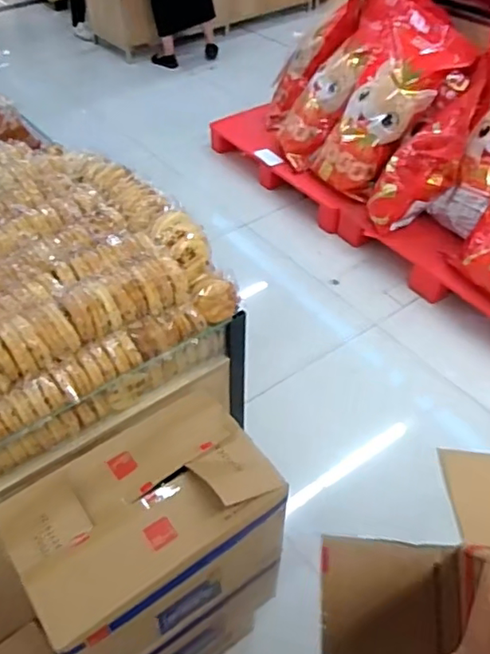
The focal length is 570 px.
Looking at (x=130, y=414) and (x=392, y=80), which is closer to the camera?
(x=130, y=414)

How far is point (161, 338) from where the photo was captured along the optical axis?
95.5cm

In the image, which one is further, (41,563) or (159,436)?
(159,436)

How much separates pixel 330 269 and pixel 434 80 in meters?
0.817

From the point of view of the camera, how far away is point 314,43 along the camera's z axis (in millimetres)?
2648

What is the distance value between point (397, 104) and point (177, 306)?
1700 mm

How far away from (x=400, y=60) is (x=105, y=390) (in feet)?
6.063

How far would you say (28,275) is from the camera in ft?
3.066

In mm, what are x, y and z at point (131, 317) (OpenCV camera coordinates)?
(-185, -15, 906)

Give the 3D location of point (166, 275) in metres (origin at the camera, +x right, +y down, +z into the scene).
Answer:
(-0.129, -0.084, 0.921)

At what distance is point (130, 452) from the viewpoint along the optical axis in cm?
97.0

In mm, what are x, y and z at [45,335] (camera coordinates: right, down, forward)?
(-295, 12, 824)

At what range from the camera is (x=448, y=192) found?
7.217 ft

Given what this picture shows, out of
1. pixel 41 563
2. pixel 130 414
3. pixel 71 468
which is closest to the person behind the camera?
pixel 41 563

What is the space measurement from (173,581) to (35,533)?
220 millimetres

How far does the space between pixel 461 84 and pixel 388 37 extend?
0.359 meters

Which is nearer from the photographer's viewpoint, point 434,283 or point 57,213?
point 57,213

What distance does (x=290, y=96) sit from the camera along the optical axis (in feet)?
8.969

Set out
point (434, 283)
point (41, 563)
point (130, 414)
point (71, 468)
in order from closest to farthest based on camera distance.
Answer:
point (41, 563) < point (71, 468) < point (130, 414) < point (434, 283)

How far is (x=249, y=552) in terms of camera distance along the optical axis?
37.90 inches

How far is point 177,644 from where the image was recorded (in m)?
1.020

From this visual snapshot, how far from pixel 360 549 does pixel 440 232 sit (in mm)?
1916

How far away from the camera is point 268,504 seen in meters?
0.923
